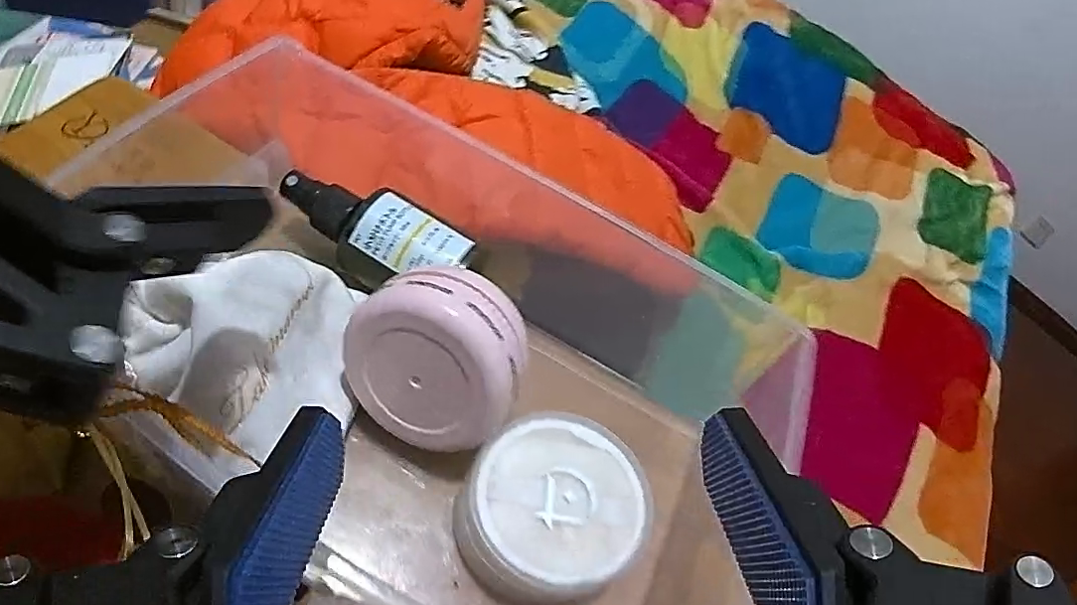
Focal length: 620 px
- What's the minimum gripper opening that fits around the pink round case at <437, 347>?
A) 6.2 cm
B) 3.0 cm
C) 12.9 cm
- A
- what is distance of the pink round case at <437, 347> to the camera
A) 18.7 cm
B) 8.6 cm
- A
